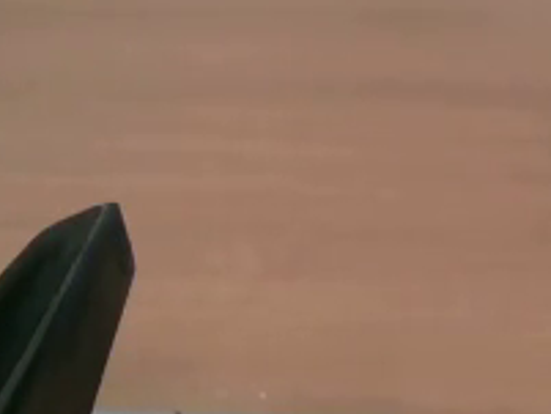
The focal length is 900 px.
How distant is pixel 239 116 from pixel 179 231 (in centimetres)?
10.8

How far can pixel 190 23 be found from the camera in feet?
2.167

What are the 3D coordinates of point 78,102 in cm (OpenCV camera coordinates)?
(-12.2, -6.5, 59.2)

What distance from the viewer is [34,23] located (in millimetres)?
680

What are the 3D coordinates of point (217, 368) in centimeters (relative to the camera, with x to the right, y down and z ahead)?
(-2.5, 7.3, 40.5)

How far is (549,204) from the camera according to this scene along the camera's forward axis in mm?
468

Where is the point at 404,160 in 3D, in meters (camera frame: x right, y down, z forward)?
(0.075, -0.027, 0.510)

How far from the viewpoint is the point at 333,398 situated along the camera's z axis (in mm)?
385

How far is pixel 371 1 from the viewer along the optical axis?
0.665m

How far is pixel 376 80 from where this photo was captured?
578 millimetres

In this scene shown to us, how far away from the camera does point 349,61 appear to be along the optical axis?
0.602 metres

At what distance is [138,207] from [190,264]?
5.7 centimetres

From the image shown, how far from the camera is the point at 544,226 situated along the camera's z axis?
0.455 metres

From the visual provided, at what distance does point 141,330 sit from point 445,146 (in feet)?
0.681

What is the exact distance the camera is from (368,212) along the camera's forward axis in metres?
0.479

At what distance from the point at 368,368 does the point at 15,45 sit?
15.28 inches
